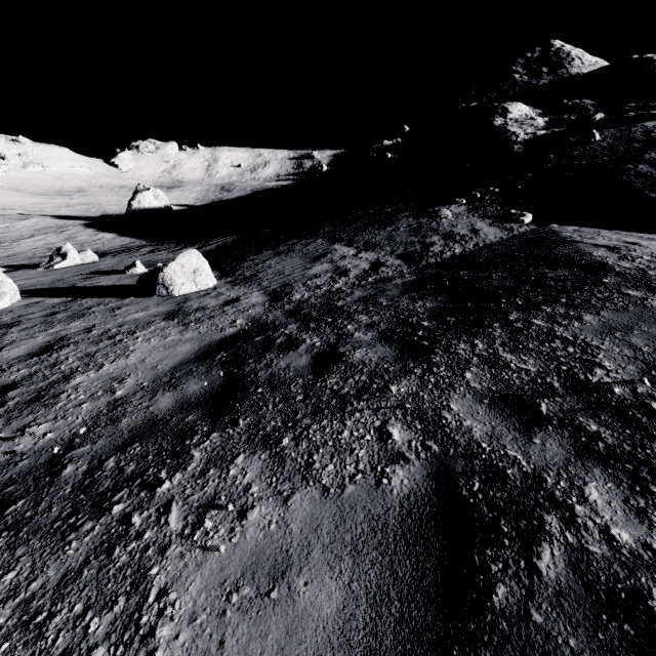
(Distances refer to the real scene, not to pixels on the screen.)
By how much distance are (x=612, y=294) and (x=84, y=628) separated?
601cm

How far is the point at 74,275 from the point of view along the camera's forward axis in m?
13.0

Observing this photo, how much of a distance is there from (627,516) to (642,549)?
0.19 m

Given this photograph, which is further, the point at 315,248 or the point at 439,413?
the point at 315,248

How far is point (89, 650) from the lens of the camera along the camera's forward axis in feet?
5.00

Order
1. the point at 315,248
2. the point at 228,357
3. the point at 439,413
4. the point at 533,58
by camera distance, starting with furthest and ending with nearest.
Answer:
the point at 533,58 > the point at 315,248 > the point at 228,357 > the point at 439,413

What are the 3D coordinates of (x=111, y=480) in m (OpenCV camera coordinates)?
(-1.66, 1.17, 2.52)

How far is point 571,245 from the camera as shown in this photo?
7453 mm

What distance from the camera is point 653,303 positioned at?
3982mm

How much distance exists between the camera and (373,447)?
2.45 metres

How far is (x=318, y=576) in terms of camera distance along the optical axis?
1.70 metres

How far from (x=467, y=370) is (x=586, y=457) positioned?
3.88ft

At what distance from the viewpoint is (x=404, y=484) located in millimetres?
2135

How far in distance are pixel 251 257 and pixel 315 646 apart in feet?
38.6

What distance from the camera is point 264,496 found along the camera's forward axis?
85.3 inches

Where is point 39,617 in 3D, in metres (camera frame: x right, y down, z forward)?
(-1.47, 1.48, 1.67)

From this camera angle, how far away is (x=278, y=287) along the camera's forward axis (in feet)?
26.2

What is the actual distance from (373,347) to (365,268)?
513cm

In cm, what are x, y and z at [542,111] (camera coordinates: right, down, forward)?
(1552, -1567, 2370)

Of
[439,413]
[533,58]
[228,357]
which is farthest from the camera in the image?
[533,58]

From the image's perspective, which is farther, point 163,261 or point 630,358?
point 163,261

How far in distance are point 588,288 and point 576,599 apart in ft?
14.6

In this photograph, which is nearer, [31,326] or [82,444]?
[82,444]
